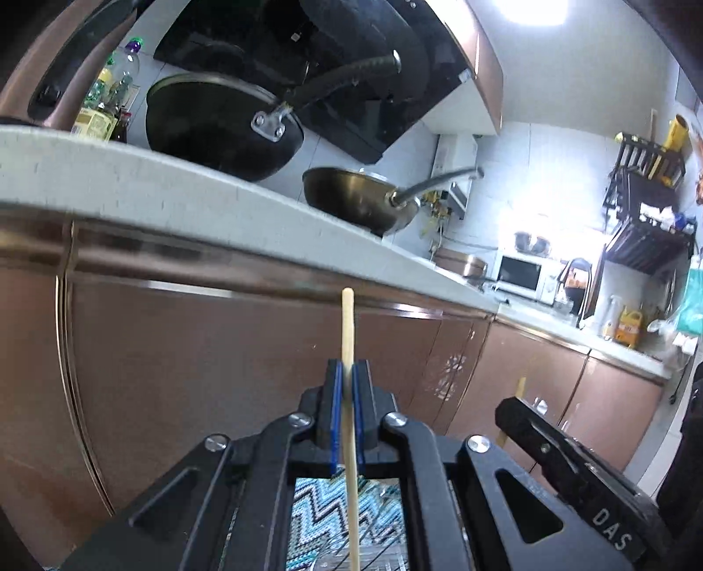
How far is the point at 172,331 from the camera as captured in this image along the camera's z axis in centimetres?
16.4

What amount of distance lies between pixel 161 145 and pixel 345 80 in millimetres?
303

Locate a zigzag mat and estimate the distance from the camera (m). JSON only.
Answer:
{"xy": [325, 519], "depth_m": 0.253}

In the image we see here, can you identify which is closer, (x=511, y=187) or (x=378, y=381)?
(x=378, y=381)

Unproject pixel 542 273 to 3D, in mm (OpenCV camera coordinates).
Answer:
(1111, -125, 1240)

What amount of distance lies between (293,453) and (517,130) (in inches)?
85.61

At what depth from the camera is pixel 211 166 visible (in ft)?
1.165

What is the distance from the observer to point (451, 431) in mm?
1017

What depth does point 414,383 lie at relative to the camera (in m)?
0.520

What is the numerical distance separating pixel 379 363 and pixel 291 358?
0.554 feet

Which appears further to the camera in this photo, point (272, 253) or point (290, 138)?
point (290, 138)

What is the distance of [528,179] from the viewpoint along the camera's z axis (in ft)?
4.416

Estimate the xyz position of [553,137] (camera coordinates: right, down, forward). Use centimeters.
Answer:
(141.3, -108.4, 118.8)

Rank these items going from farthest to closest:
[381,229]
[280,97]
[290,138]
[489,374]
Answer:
[489,374] > [381,229] > [290,138] > [280,97]

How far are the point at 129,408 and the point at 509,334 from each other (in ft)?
3.702

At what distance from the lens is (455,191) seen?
4.457ft

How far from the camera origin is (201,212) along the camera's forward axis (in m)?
0.152

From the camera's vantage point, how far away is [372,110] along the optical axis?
0.767 metres
